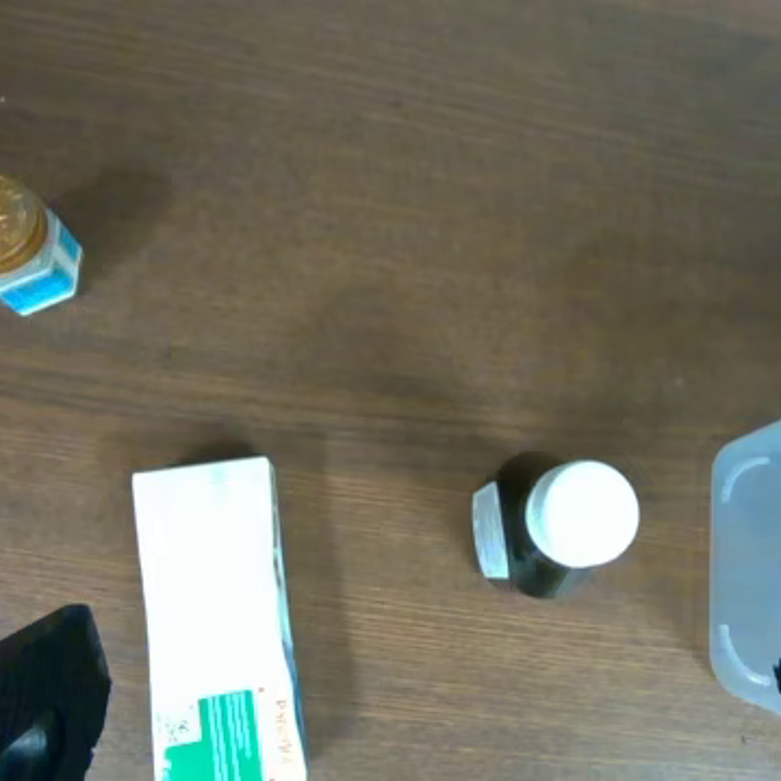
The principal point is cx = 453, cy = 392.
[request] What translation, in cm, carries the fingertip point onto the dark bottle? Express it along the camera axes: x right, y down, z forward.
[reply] (3.1, -0.1, 10.6)
